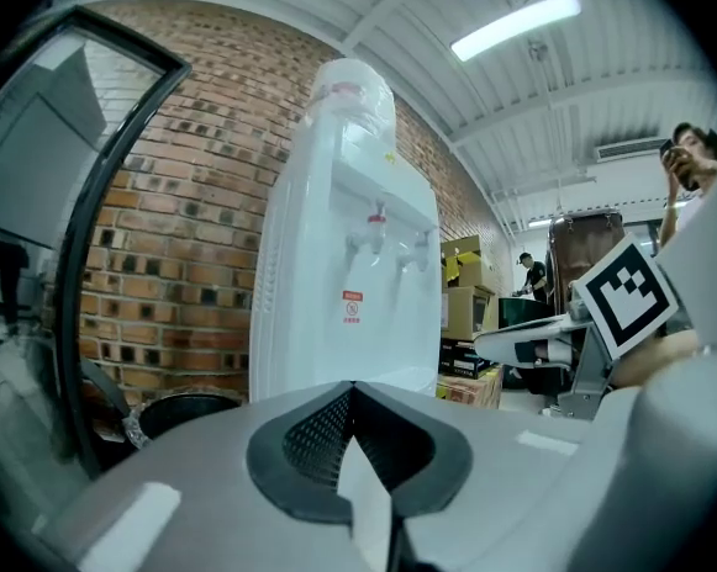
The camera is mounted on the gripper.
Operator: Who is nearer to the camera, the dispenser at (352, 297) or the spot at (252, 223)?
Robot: The dispenser at (352, 297).
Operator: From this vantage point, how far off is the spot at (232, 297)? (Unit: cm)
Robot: 46.6 cm.
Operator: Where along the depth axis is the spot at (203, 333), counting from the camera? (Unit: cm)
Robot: 40.4 cm.
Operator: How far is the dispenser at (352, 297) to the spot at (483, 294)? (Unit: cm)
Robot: 83.1 cm.
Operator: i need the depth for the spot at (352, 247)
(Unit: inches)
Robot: 10.1 in.
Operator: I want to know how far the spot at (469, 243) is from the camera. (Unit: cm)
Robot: 76.3 cm.
